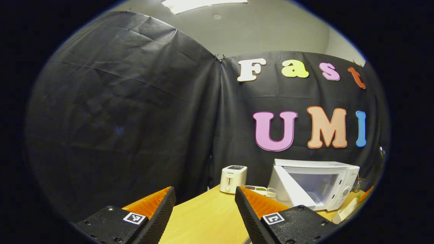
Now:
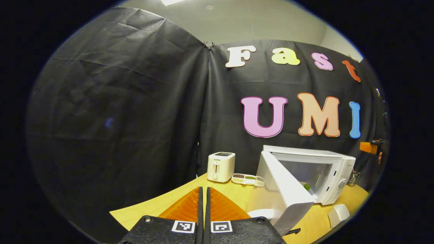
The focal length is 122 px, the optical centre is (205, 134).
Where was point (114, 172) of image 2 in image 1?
[129, 183]
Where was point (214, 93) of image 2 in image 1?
[227, 107]
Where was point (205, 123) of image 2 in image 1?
[218, 137]
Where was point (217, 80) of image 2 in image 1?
[229, 94]
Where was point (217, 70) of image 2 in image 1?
[229, 84]
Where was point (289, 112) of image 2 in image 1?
[299, 125]
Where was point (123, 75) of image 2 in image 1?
[140, 88]
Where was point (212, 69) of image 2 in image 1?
[224, 83]
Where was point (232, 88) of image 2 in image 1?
[244, 102]
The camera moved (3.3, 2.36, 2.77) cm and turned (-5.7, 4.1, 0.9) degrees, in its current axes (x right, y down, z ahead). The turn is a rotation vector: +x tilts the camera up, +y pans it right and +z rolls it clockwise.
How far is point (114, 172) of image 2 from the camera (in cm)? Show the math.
Same point in image 1: (129, 183)
Lens distortion: too large to triangulate
Estimated depth ≈ 42.2 cm
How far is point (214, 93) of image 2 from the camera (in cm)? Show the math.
Same point in image 1: (227, 107)
Lens distortion: too large to triangulate
Estimated depth ≈ 91.6 cm
